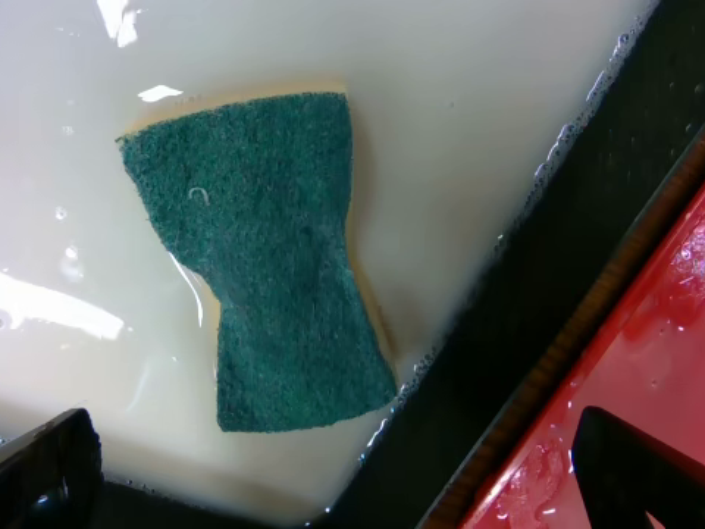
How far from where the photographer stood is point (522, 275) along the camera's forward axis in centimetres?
14.2

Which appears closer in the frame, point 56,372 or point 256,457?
point 56,372

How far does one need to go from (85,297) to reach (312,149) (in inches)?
3.11

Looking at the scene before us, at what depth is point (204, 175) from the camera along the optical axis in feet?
0.394

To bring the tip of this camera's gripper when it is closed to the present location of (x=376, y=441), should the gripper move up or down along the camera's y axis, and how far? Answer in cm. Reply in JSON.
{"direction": "down", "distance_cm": 2.9}

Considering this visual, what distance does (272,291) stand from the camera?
0.133 metres

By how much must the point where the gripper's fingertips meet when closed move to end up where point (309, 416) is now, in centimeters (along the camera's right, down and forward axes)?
(-0.9, 1.3, 5.2)

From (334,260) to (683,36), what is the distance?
108 mm

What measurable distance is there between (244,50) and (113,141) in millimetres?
42

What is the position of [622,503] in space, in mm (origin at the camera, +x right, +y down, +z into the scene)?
(46, 41, 82)

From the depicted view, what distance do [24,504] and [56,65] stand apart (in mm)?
100

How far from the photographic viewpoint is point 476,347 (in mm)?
147

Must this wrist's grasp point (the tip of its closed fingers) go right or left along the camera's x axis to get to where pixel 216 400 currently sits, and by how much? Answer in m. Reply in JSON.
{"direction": "left", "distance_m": 0.040}

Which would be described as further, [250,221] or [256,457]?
[256,457]

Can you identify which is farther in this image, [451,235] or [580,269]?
[451,235]

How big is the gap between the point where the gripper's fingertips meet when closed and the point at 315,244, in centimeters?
5.5

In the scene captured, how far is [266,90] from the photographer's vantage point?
12.5 centimetres

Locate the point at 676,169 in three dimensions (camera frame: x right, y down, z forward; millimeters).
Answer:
(76, -22, 114)

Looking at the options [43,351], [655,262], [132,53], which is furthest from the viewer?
[655,262]

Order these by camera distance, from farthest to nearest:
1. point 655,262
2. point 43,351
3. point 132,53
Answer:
point 655,262 → point 43,351 → point 132,53

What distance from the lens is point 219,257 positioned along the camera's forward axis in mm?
128

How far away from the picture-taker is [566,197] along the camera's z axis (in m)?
0.138

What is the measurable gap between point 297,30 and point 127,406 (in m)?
0.124

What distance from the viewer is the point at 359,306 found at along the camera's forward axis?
141 mm

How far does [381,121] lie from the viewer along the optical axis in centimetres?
13.3

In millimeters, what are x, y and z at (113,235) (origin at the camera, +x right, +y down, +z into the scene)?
(-67, -8, 132)
